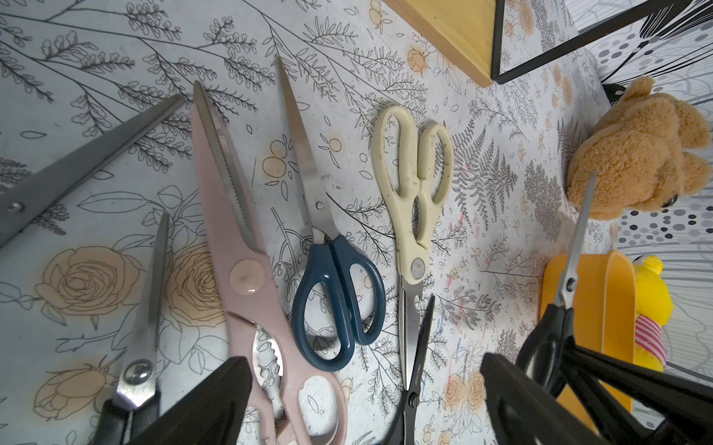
Query: How far ahead of your fingertips is the pink scissors near (246, 277), counting only the way the gripper faces, in cm? Digits only.
Result: 3.7
Query: In the end effector frame, what up/down move lines me up with the pink scissors near (246, 277), in cm?
Result: up 1.0
Query: How far must the arm move sideways so the gripper is aligned with the pink scissors near (246, 277), in cm?
Result: left 5.6
